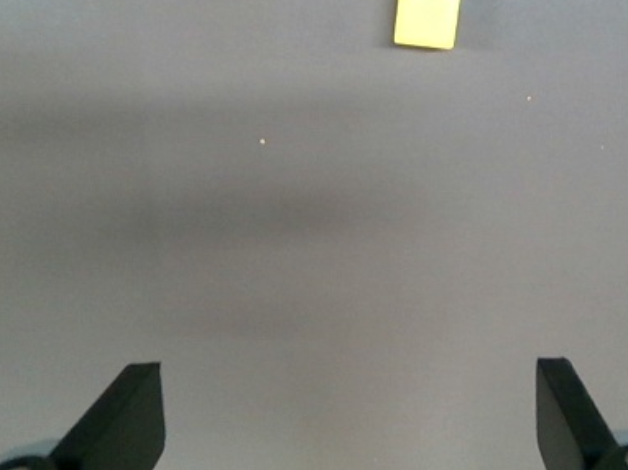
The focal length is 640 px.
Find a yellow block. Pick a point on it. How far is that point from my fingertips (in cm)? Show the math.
Where the fingertips would meet: pixel (350, 372), depth: about 16.4 cm
Yellow block: pixel (426, 18), depth: about 52.3 cm
Ahead = object depth - fingertip depth = 52.3 - 16.4 = 35.9 cm
Right of the fingertips: about 3.9 cm
Down from the fingertips: about -16.0 cm
Straight-line distance = sqrt(ahead^2 + right^2 + down^2) = sqrt(35.9^2 + 3.9^2 + (-16.0)^2) = 39.5 cm
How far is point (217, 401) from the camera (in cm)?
64.6
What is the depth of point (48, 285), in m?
0.63
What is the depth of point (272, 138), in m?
0.59
